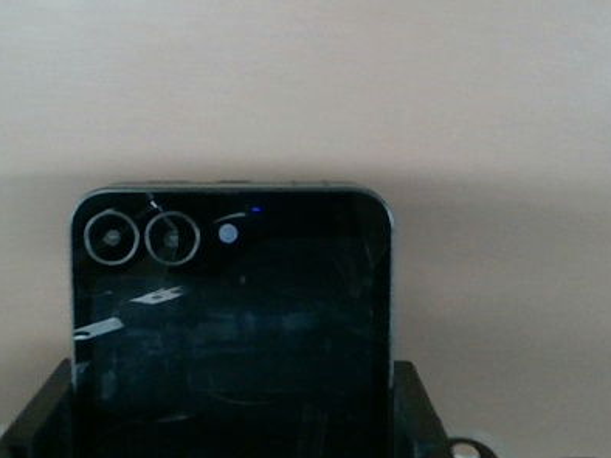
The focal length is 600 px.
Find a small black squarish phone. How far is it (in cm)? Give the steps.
Pixel: (233, 303)
Edge pixels: (75, 352), (390, 352)
Size in the image = 390 - 75 = 315 px
Physical size ≈ 6.9 cm
Distance from the camera = focal length · physical size / size in the image = 600 · 6.9 / 315 = 13.1 cm
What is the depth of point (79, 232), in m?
0.128
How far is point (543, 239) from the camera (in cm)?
20.9
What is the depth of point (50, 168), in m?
0.190
